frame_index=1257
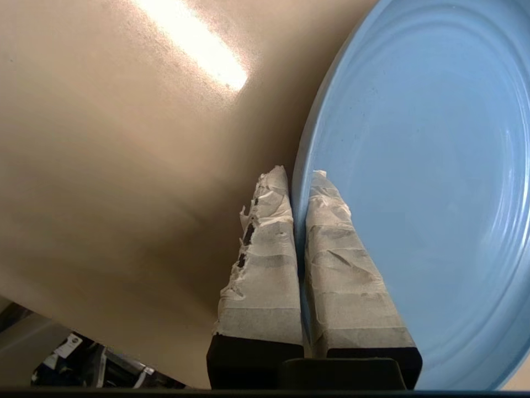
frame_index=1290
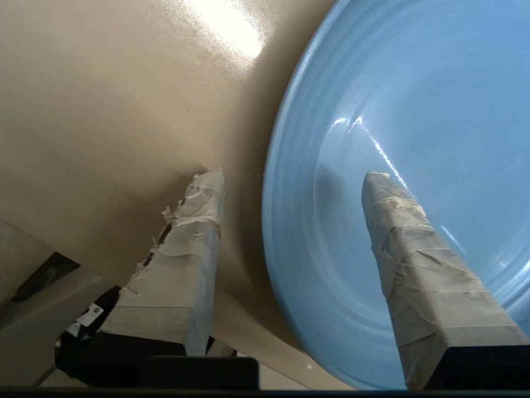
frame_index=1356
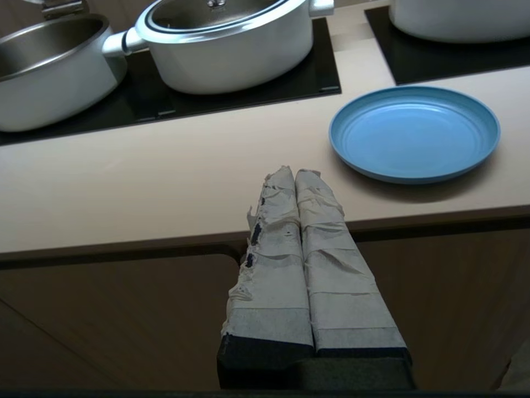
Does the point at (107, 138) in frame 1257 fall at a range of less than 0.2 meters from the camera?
Yes.
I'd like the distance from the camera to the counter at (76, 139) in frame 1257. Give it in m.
0.126 meters.
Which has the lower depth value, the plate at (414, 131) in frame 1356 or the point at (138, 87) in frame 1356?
The plate at (414, 131) in frame 1356.
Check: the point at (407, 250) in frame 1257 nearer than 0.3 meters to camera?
Yes.
